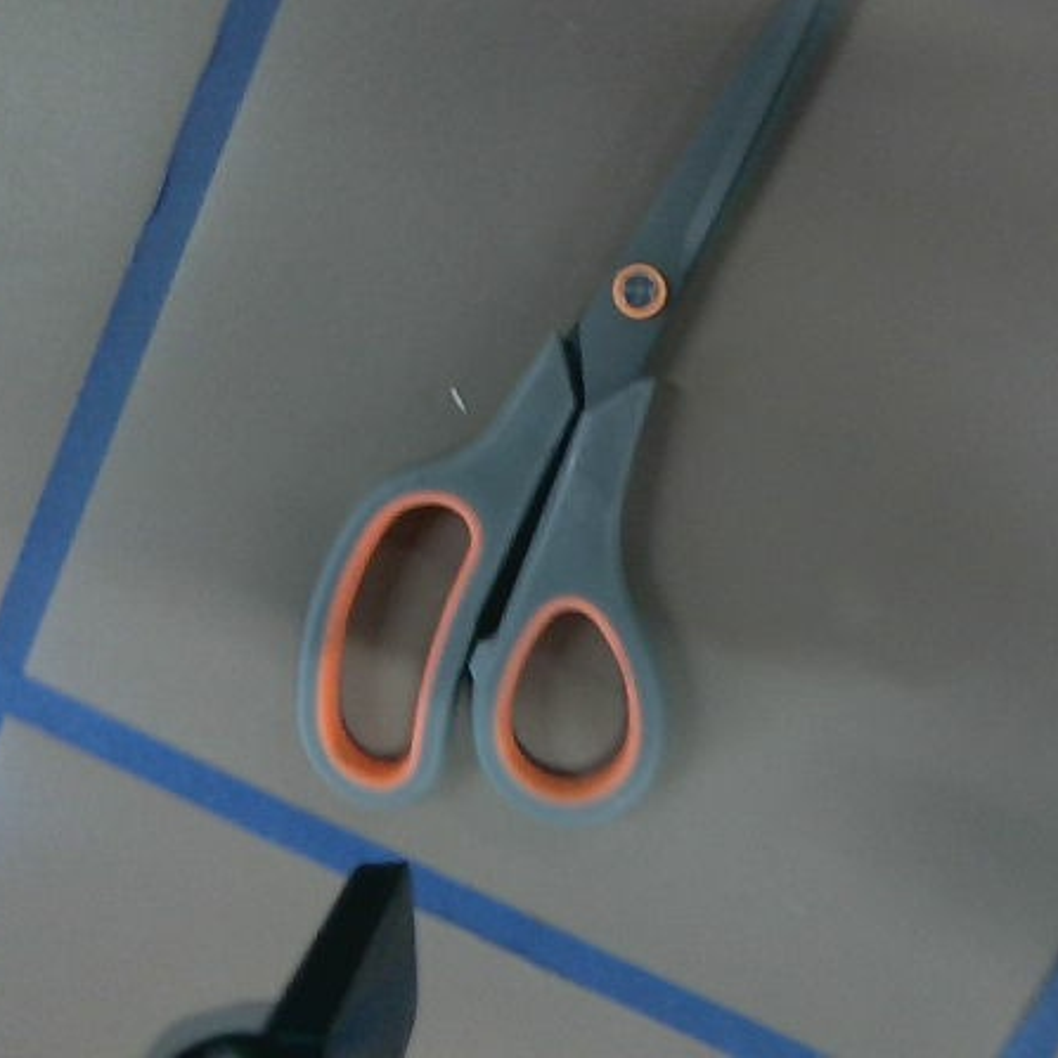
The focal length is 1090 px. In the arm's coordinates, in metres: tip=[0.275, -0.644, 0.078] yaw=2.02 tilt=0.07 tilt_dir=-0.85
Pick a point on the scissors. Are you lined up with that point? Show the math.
Scissors: pixel (536, 491)
Spot straight below the gripper: (738, 719)
Error right in the image ≈ -0.041 m
Error up in the image ≈ 0.051 m
Image right, in the arm's axes = (cos(yaw), sin(yaw)) = (cos(2.02), sin(2.02)) = (-0.434, 0.901)
Image up, in the arm's axes = (-sin(yaw), cos(yaw)) = (-0.901, -0.434)
Move = error right * image right + error up * image up = -0.041 * (-0.434, 0.901) + 0.051 * (-0.901, -0.434) = (-0.028, -0.059) m
New position = tip + move = (0.275, -0.644) + (-0.028, -0.059) = (0.247, -0.703) m
Distance to move = sqrt((-0.028)^2 + (-0.059)^2) = 0.065 m
Lined up (within 0.02 m)? 0.065 >= 0.02, so no
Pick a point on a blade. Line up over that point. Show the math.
Blade: pixel (614, 346)
Spot straight below the gripper: (738, 719)
Error right in the image ≈ -0.025 m
Error up in the image ≈ 0.080 m
Image right, in the arm's axes = (cos(yaw), sin(yaw)) = (cos(2.02), sin(2.02)) = (-0.434, 0.901)
Image up, in the arm's axes = (-sin(yaw), cos(yaw)) = (-0.901, -0.434)
Move = error right * image right + error up * image up = -0.025 * (-0.434, 0.901) + 0.080 * (-0.901, -0.434) = (-0.061, -0.057) m
New position = tip + move = (0.275, -0.644) + (-0.061, -0.057) = (0.214, -0.701) m
Distance to move = sqrt((-0.061)^2 + (-0.057)^2) = 0.083 m
Lined up before moving (within 0.02 m)? 0.083 >= 0.02, so no
